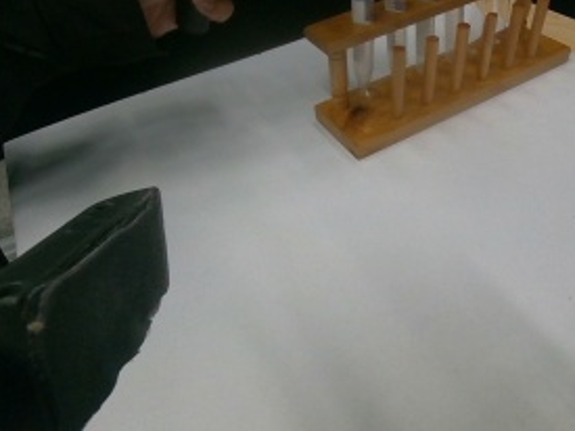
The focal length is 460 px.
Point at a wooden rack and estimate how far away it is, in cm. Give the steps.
Pixel: (427, 91)
Edges: (425, 1), (462, 110)
Span in pixels = √((462 − 425)² + (110 − 1)²) = 115 px
True span ≈ 9.3 cm
Distance from the camera = focal length × true span / span in pixels = 460 × 9.3 / 115 = 37.2 cm
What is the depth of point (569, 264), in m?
0.268
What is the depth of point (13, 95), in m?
0.297
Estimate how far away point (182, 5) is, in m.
0.317
